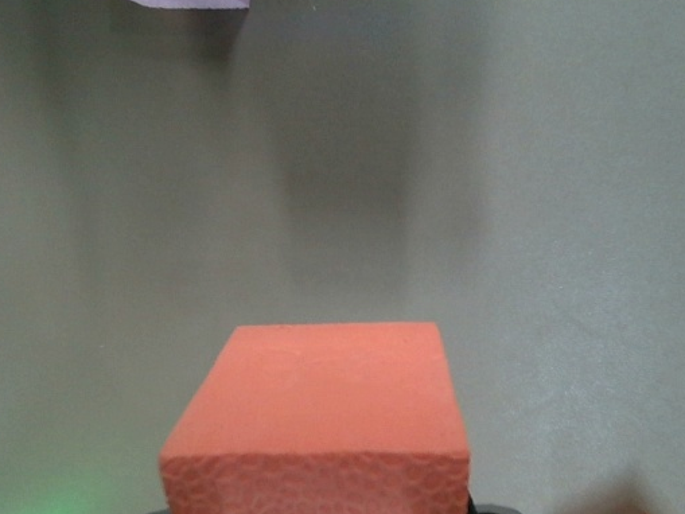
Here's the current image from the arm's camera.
* **the surface at (408, 420)–the surface at (166, 155) distance:** 0.246 m
* **the orange block near (323, 429) camera depth:** 0.102 m
* **lens-to-surface at (502, 382) distance:** 0.277 m
* **the orange block near (323, 429) ↔ the surface at (502, 382) distance:** 0.201 m
* **the surface at (571, 7) vs the surface at (116, 89) closest:** The surface at (571, 7)
